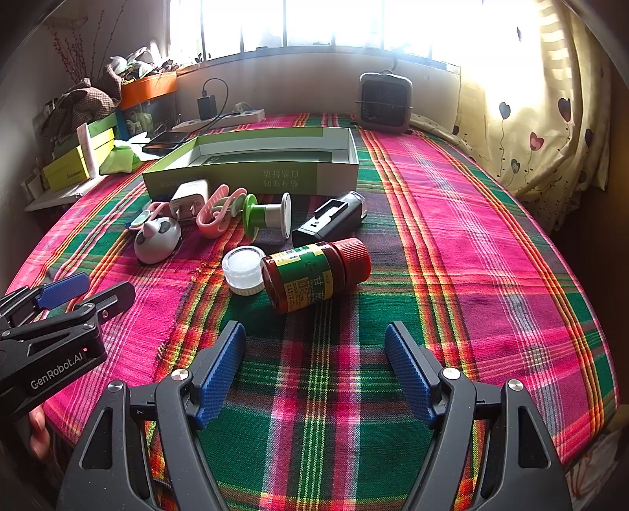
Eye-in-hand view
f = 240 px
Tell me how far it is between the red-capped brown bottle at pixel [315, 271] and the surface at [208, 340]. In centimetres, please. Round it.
Approx. 7 cm.
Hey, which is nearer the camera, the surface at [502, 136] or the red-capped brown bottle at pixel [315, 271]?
The red-capped brown bottle at pixel [315, 271].
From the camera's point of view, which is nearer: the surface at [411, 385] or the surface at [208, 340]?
The surface at [411, 385].
